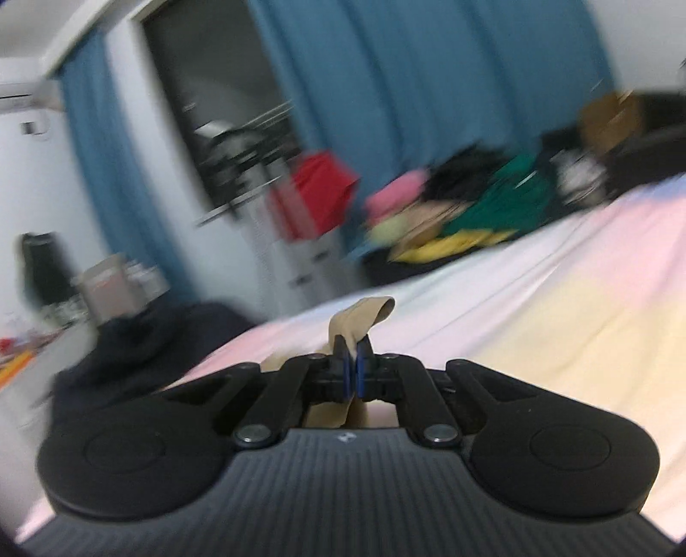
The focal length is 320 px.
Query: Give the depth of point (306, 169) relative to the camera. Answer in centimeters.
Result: 93.1 cm.
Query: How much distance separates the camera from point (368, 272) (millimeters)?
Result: 935 mm.
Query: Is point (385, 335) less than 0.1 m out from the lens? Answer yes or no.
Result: No.
